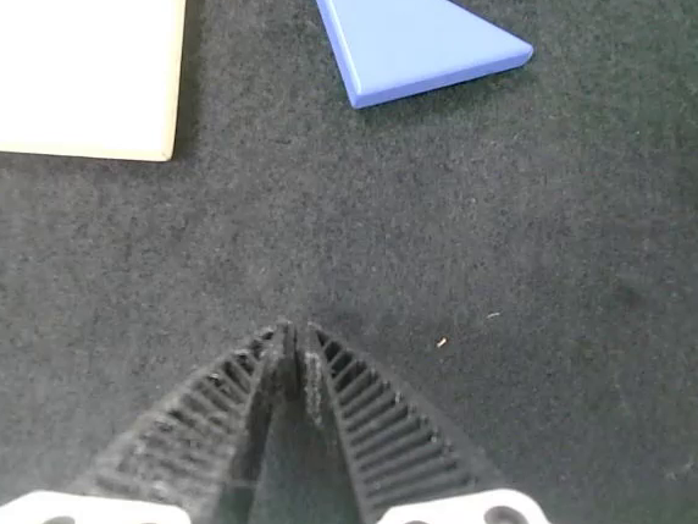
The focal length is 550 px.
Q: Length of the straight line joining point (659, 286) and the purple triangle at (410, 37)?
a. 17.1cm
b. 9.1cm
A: b
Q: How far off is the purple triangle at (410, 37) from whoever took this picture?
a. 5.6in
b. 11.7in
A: a
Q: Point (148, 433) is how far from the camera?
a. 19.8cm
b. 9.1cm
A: b
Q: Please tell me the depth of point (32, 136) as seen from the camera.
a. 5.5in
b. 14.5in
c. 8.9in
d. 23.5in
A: a
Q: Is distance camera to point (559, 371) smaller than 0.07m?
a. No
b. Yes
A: a
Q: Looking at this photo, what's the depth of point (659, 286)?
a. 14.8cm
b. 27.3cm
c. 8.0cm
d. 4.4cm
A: a
